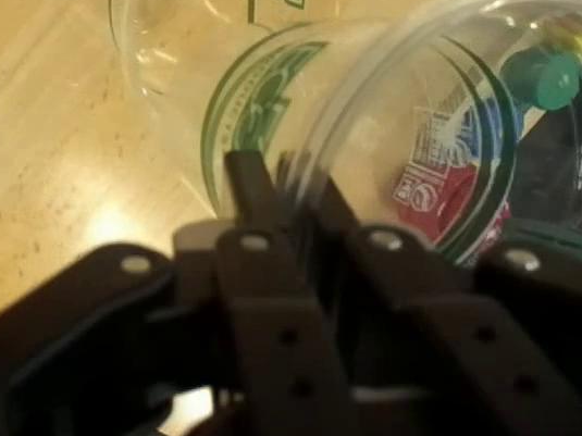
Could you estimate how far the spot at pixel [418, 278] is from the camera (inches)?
5
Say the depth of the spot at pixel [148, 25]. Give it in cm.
36
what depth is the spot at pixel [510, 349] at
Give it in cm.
10
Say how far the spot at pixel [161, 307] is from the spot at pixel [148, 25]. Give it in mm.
270
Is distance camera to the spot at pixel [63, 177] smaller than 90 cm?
yes
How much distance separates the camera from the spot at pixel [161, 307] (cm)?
12
